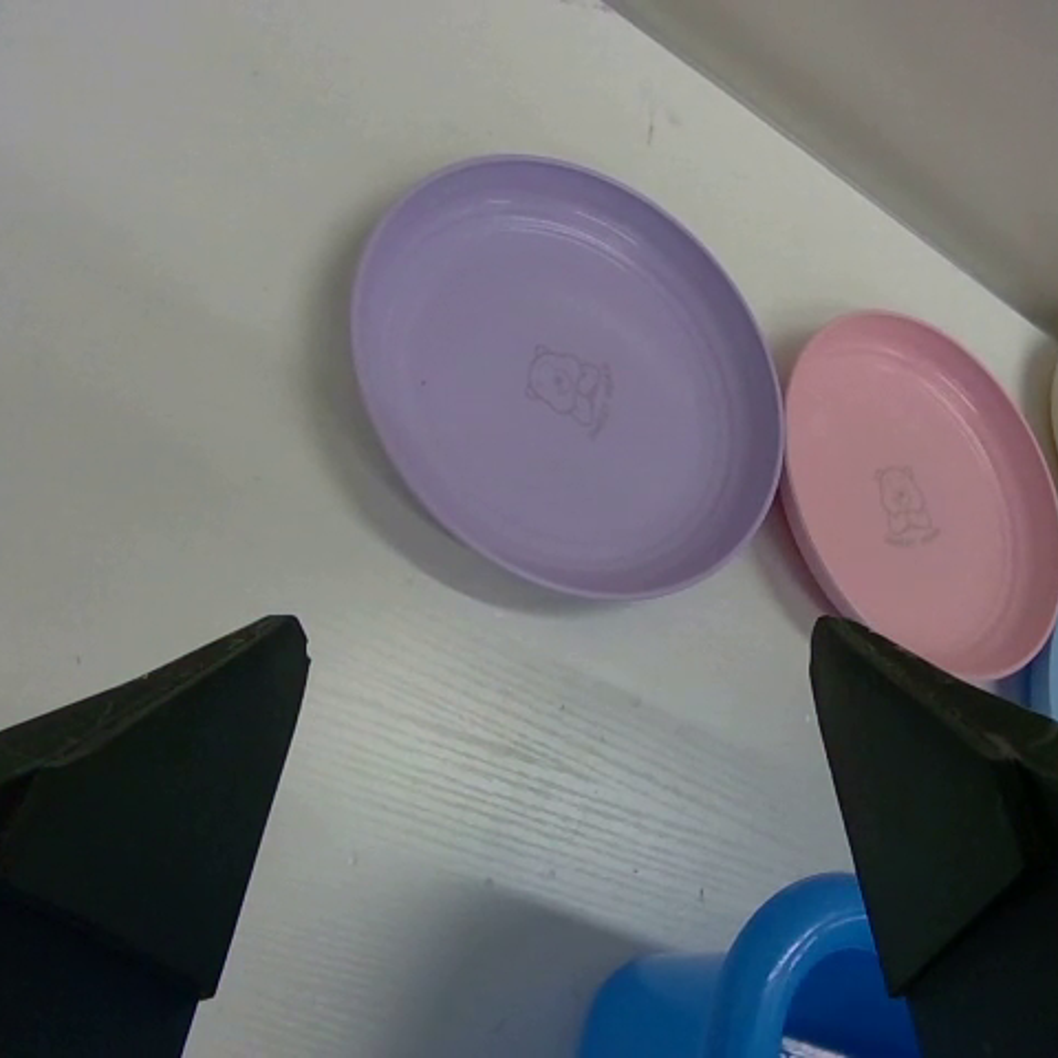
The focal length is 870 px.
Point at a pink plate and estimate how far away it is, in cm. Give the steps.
Pixel: (918, 483)
Endpoints: (831, 322), (1007, 672)
Apparent size = √((1007 − 831)² + (672 − 322)²) = 392 px
Physical size ≈ 19.8 cm
Distance from the camera = focal length × physical size / apparent size = 870 × 19.8 / 392 = 43.9 cm
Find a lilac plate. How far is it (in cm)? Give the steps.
Pixel: (565, 373)
Endpoints: (395, 208), (736, 550)
Apparent size = √((736 − 395)² + (550 − 208)²) = 483 px
Physical size ≈ 19.5 cm
Distance from the camera = focal length × physical size / apparent size = 870 × 19.5 / 483 = 35.1 cm
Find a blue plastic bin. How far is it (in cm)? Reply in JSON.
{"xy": [801, 975], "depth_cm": 20.6}
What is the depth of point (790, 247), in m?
0.48
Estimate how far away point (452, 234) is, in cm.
36.1
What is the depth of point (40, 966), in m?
0.08
